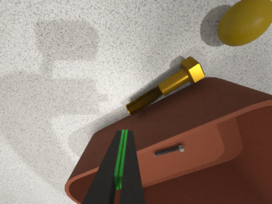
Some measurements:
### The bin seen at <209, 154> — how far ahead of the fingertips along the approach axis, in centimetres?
8.0cm

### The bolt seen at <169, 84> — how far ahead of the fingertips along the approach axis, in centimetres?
6.1cm

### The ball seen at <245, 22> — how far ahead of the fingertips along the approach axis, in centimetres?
4.6cm

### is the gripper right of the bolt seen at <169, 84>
no

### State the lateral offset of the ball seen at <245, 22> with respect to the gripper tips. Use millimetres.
right by 110mm

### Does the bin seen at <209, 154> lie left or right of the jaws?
right

